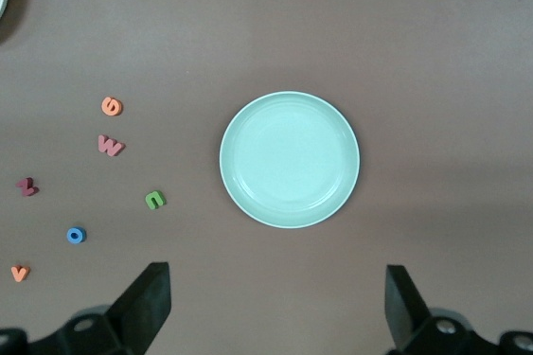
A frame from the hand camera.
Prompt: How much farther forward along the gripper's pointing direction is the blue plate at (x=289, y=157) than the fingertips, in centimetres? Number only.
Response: 37.7

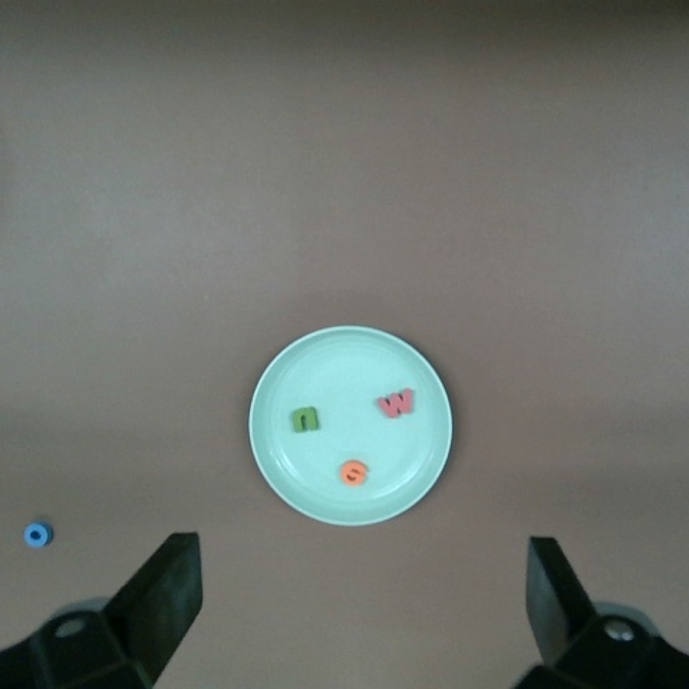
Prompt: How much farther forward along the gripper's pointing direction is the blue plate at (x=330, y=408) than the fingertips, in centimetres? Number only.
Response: 39.5

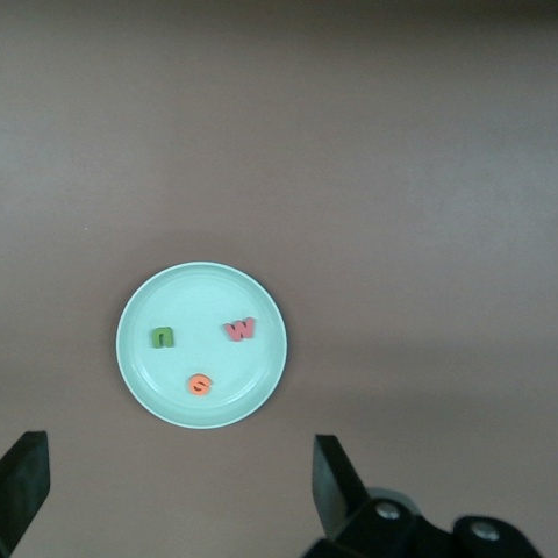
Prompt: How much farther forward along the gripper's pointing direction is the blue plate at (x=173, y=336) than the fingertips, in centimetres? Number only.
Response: 37.6

